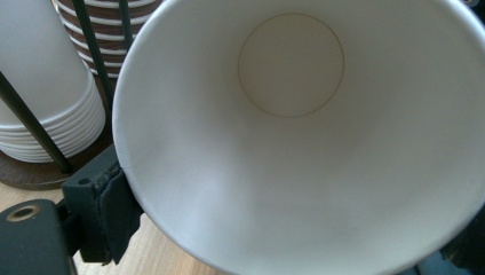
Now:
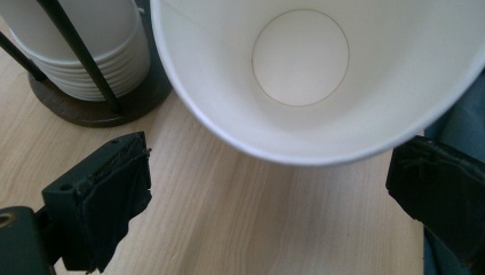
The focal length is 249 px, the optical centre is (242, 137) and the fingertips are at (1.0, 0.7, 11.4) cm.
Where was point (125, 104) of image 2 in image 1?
[75, 164]
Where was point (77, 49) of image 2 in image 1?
[20, 113]
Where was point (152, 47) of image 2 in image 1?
[107, 106]
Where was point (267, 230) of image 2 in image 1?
out of view
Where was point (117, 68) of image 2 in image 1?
[66, 129]
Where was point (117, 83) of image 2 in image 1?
[66, 143]
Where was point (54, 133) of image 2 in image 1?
out of view
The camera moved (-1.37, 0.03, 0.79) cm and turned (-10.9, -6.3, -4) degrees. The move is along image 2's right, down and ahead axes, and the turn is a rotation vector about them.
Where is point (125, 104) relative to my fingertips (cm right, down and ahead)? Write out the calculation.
Match in image 1: (75, 164)
Lens distortion: small
Without the rotation = (75, 164) rotated by (10.9, 6.3, 4) degrees = (112, 106)
Disparity in x = 112 − 125 = -13 px
Pixels from centre = 112 − 242 = -130 px
Depth = (focal length × move right − pixels from centre × move ahead) / disparity = (249 × (-1.37) − (-130) × 0.79) / (-13) = (-341.13 − (-102.7)) / (-13) = -238.43 / (-13) = 18.3 cm
Right of the camera = (x − centre x) × depth / focal length = (125 − 242) × 18.3 / 249 = -8.6 cm
Down from the camera = (y − centre y) × depth / focal length = (104 − 137) × 18.3 / 249 = -2.4 cm
From the fingertips = (right, down, depth) − fingertips = (-8.6, -2.4, 18.3) − (1.0, 0.7, 11.4) = (-9.6, -3.1, 6.9) cm
Between the fingers? no
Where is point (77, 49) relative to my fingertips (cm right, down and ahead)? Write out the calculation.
Match in image 1: (20, 113)
Lens distortion: small
Without the rotation = (20, 113) rotated by (10.9, 6.3, 4) degrees = (61, 54)
Disparity in x = 61 − 77 = -16 px
Pixels from centre = 61 − 242 = -181 px
Depth = (focal length × move right − pixels from centre × move ahead) / disparity = (249 × (-1.37) − (-181) × 0.79) / (-16) = (-341.13 − (-142.99)) / (-16) = -198.14 / (-16) = 12.4 cm
Right of the camera = (x − centre x) × depth / focal length = (77 − 242) × 12.4 / 249 = -8.2 cm
Down from the camera = (y − centre y) × depth / focal length = (49 − 137) × 12.4 / 249 = -4.4 cm
From the fingertips = (right, down, depth) − fingertips = (-8.2, -4.4, 12.4) − (1.0, 0.7, 11.4) = (-9.2, -5.1, 1.0) cm
Between the fingers? no
